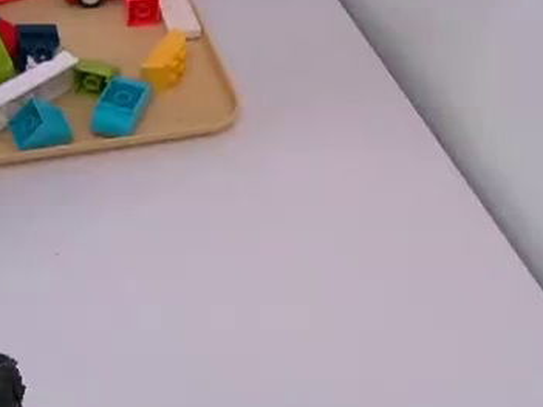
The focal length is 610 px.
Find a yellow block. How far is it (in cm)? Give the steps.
Location: (163, 67)
Edge pixels: (151, 84), (185, 40)
Apparent size = sqrt((185 - 151)**2 + (84 - 40)**2) = 56 px
Physical size ~ 5.2 cm
Depth = focal length * physical size / apparent size = 610 * 5.2 / 56 = 56.6 cm
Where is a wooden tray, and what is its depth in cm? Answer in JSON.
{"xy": [201, 106], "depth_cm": 54.9}
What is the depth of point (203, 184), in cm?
49.2
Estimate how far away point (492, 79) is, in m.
0.540
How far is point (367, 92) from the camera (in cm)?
61.2
